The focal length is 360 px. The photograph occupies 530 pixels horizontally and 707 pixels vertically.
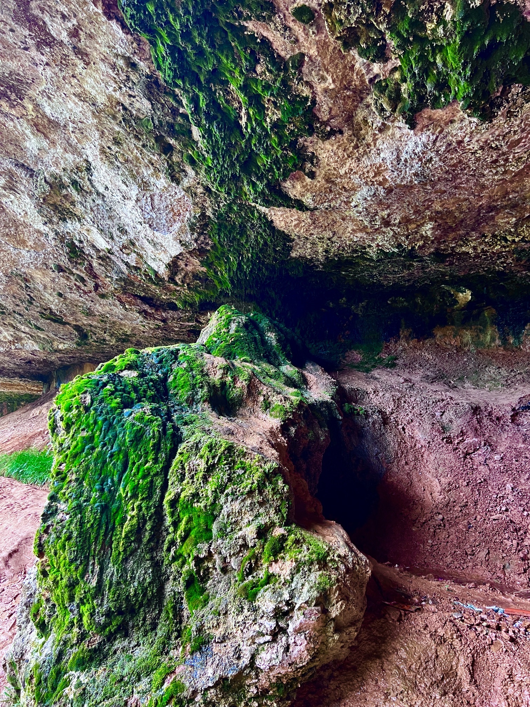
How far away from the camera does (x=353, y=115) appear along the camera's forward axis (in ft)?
13.8

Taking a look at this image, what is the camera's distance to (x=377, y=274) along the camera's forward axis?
6965mm

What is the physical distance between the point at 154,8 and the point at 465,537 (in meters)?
7.50

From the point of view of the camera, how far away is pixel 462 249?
18.5 ft

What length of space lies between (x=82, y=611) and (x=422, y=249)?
20.8 ft

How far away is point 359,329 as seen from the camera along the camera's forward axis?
854cm

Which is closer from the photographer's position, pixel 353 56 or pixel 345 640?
pixel 345 640

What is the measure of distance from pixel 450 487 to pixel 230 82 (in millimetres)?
6235

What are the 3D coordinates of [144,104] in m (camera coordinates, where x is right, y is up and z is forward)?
(-1.78, 3.70, 5.29)

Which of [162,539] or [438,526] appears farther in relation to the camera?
[438,526]

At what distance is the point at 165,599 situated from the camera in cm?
297

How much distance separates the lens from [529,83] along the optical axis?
335 cm

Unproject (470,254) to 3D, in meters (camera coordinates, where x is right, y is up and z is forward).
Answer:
(3.31, 1.59, 5.73)

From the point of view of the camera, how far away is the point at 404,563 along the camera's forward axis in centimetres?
455

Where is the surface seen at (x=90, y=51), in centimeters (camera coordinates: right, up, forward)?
(-237, 411, 483)

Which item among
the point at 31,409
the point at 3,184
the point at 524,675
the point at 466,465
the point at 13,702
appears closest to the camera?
the point at 524,675

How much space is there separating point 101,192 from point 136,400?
490 centimetres

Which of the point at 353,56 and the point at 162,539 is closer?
the point at 162,539

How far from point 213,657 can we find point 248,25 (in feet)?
19.5

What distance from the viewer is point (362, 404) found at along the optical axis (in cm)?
631

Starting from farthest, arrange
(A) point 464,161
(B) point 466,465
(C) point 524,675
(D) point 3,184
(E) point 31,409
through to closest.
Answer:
(E) point 31,409
(D) point 3,184
(B) point 466,465
(A) point 464,161
(C) point 524,675

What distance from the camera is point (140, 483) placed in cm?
326

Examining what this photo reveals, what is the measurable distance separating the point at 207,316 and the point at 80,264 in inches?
124
